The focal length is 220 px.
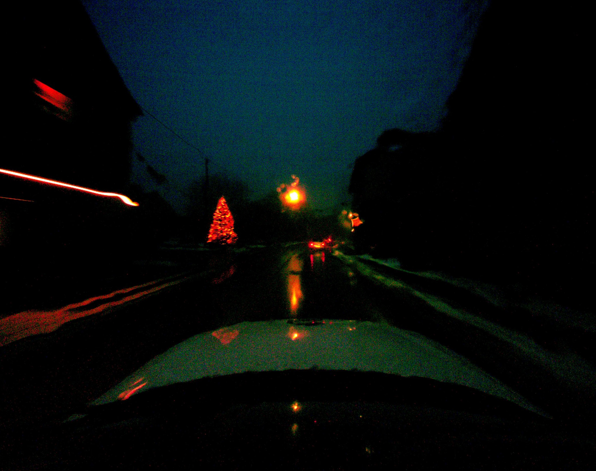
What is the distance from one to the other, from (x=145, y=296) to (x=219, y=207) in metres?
18.2

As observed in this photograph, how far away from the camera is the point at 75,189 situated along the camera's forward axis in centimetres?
482

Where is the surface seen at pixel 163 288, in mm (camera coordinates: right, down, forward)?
(-3752, 1451, 6023)

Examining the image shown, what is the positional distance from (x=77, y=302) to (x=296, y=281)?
5266mm

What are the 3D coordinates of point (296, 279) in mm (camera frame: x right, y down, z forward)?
(-207, 1530, 7657)

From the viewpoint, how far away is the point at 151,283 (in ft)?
20.0

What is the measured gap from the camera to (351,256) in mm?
15611

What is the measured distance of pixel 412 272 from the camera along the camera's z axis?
8286mm

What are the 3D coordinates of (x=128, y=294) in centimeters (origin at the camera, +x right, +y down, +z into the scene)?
(-410, 141, 526)

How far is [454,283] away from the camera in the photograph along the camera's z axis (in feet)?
20.5

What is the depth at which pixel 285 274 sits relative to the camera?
28.7 feet

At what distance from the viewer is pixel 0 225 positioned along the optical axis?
4.41 m

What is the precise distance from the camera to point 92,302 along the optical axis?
4.69 m

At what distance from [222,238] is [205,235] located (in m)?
4.59

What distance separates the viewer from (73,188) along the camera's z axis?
4631 mm
